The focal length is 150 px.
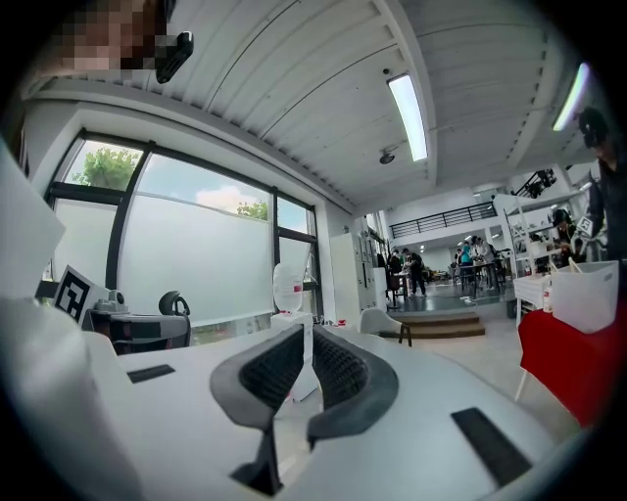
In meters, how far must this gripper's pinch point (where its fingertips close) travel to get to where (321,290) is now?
2.46

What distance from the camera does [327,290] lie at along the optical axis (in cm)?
240.7

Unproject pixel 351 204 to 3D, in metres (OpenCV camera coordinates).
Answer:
(0.928, -1.126, 3.311)

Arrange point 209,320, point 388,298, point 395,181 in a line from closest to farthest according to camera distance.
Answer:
point 209,320
point 395,181
point 388,298

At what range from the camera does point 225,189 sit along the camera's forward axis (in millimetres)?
1573

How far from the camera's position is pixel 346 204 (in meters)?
3.13

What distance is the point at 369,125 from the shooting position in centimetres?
137.9

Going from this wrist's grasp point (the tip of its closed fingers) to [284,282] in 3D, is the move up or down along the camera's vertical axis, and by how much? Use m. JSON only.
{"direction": "down", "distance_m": 0.205}

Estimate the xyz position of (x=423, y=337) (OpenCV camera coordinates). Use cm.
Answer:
(178.9, 134.4, 184.2)

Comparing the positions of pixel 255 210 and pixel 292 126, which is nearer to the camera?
pixel 292 126

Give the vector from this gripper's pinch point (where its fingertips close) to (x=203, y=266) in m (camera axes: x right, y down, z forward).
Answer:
(-1.092, 0.085, 1.203)

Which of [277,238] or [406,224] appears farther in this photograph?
[406,224]

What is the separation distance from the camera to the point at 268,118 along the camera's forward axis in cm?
124.7

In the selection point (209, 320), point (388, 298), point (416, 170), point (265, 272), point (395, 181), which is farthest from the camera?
point (388, 298)

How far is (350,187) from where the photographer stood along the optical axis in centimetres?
270.1

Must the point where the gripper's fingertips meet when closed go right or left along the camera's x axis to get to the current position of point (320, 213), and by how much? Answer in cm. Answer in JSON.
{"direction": "right", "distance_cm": 17.6}

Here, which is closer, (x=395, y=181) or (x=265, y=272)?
(x=265, y=272)

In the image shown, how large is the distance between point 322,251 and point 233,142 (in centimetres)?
202.9

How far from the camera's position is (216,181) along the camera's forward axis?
4.863 feet

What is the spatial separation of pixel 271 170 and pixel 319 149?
2.338 feet

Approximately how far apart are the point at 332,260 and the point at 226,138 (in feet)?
7.21

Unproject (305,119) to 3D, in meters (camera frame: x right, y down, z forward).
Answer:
(-0.070, -1.474, 1.311)

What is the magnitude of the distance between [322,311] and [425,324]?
1.87 metres

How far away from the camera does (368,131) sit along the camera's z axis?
146.7 cm

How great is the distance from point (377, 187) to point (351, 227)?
1.05 m

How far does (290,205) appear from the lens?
95.59 inches

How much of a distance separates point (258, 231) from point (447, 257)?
5757 mm
